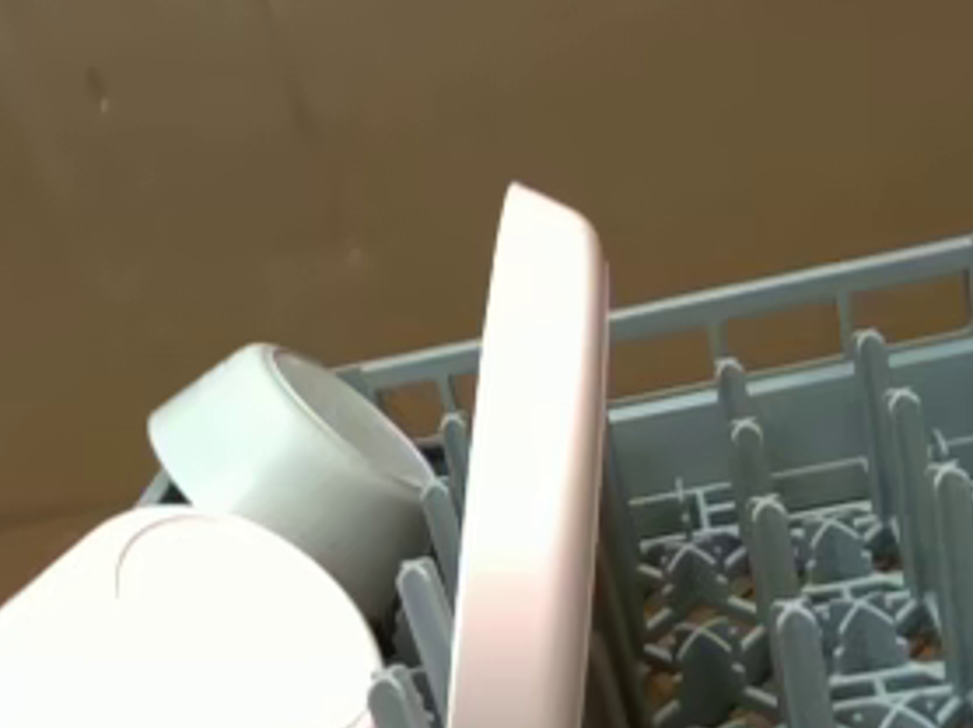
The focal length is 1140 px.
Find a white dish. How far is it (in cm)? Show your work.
Location: (544, 358)
Endpoints: (461, 580), (590, 590)
Apparent size = √((590 - 461)² + (590 - 580)²) = 129 px
Actual size ≈ 2.3 cm
Distance = focal length · actual size / apparent size = 1140 · 2.3 / 129 = 20.3 cm
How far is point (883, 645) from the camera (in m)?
0.372
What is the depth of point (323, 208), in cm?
60.7
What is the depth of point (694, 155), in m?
0.577
